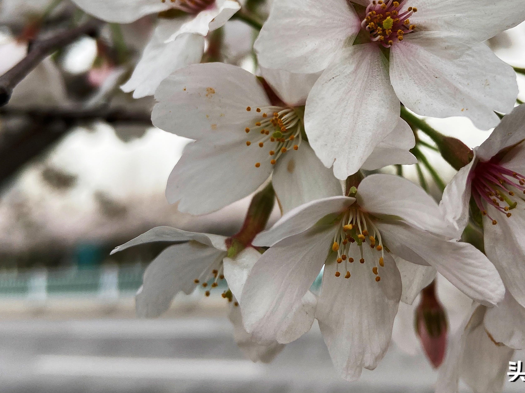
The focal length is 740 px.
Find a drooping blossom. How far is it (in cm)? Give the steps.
Location: (360, 267)
Opposite edges: (241, 300), (473, 247)
Apparent span = √((473 − 241)² + (300 − 247)²) = 238 px
True span ≈ 3.0 cm
Depth = focal length × true span ÷ apparent span = 740 × 3.0 ÷ 238 = 9.3 cm
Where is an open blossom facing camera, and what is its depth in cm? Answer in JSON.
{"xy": [393, 26], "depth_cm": 9.6}
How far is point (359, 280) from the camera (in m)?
0.098
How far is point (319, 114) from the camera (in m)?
0.089
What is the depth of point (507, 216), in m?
0.097
